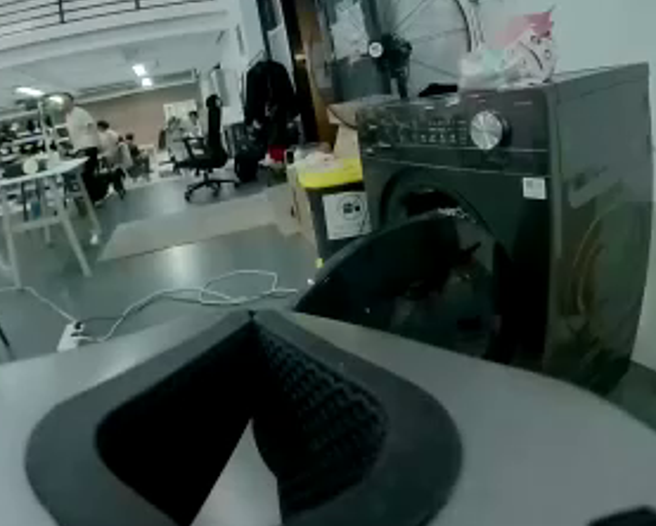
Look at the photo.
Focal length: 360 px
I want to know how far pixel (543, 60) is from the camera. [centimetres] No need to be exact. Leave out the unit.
54
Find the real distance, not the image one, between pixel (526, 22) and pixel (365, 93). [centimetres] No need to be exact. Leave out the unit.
209
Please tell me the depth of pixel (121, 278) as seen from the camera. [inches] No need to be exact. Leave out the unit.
79
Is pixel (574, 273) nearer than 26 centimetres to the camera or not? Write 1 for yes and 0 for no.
0
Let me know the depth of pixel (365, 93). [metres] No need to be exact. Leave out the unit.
2.47
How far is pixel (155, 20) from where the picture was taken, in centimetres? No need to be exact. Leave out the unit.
369
